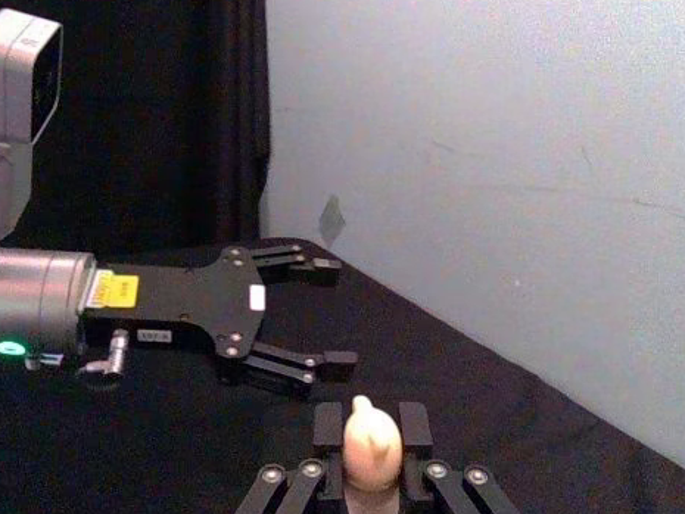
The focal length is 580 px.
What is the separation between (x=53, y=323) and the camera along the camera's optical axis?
301mm

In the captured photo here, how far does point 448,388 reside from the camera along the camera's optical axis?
1.658 ft

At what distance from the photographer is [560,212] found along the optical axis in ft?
1.621

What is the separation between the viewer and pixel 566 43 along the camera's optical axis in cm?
46.3

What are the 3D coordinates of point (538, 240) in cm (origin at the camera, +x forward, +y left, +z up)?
(51.9, -17.6, 1.5)

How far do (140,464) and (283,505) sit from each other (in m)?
0.312

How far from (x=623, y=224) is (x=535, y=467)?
19.5 centimetres

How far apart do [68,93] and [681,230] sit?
779mm

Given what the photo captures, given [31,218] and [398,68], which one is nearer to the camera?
[398,68]

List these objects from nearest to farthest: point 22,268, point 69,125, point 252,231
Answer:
point 22,268, point 69,125, point 252,231

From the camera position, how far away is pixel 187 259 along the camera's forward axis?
30.86 inches

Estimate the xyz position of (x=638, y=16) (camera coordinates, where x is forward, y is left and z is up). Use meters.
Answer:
(0.410, -0.214, 0.174)

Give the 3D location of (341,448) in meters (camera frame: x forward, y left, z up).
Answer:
(0.145, 0.000, -0.047)

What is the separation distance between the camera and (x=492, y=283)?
1.886 ft

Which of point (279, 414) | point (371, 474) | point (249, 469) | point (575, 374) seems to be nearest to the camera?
point (371, 474)

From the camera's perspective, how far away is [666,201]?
415 millimetres

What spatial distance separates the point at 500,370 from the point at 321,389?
0.551 ft

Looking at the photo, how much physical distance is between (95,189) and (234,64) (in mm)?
287

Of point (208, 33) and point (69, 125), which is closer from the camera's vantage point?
point (69, 125)

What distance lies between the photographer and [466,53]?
557 mm

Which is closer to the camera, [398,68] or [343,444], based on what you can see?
[343,444]

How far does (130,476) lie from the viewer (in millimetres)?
382

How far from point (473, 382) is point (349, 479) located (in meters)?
0.391
